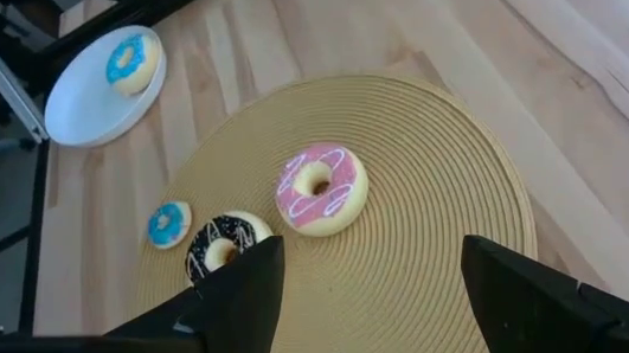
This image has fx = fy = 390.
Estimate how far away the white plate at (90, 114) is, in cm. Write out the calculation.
Real size: about 19.2 cm
Edge pixels: (55, 140), (158, 37)
Size in pixels = sqrt((158 - 55)^2 + (140 - 37)^2) = 146 px
Depth = focal length * real size / size in pixels = 390 * 19.2 / 146 = 51.3 cm
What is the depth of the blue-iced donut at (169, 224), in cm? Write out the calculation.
Real size: about 4.4 cm
Edge pixels: (169, 203), (169, 246)
Size in pixels = 246 - 203 = 43 px
Depth = focal length * real size / size in pixels = 390 * 4.4 / 43 = 39.9 cm
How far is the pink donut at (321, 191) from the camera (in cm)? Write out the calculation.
Real size: about 8.0 cm
Edge pixels: (321, 143), (321, 235)
Size in pixels = 235 - 143 = 92 px
Depth = focal length * real size / size in pixels = 390 * 8.0 / 92 = 33.9 cm
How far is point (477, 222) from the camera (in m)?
0.293
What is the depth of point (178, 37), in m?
0.539
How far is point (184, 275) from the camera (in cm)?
36.4
